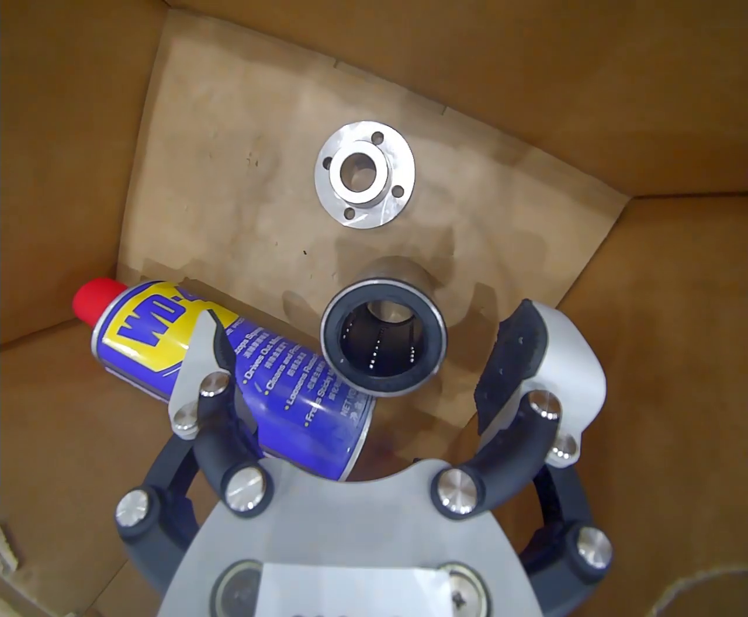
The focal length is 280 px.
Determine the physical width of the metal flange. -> about 5.4 cm
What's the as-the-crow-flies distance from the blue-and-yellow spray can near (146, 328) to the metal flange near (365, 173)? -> about 14.1 cm
